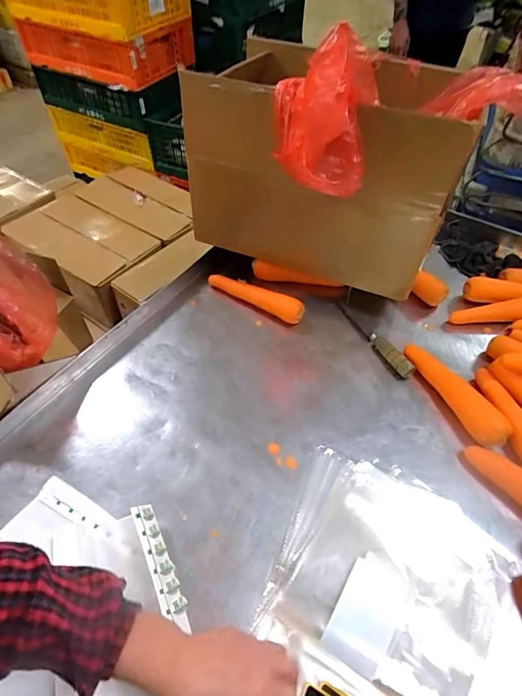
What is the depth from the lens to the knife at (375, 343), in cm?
70.5
